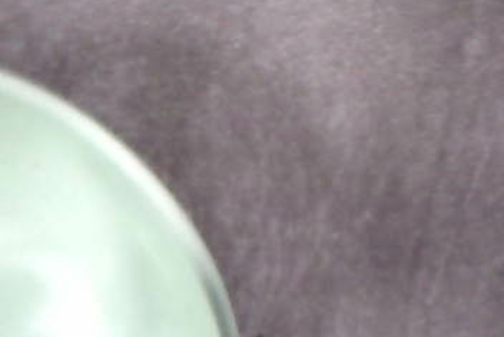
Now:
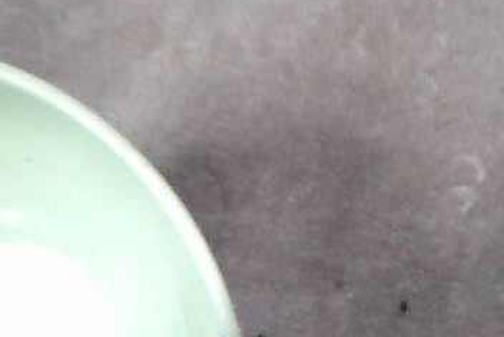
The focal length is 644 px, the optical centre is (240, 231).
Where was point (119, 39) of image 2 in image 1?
out of view
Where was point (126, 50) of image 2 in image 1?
out of view
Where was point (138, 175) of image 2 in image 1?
moved
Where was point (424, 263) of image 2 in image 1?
out of view
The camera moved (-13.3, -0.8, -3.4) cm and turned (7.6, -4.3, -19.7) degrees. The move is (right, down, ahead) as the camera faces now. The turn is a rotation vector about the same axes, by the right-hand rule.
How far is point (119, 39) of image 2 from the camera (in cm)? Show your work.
In image 1: out of view, so can't triangulate
Depth by eye ≈ 29.0 cm
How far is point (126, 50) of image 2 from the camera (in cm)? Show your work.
In image 1: out of view, so can't triangulate
Depth by eye ≈ 28.7 cm
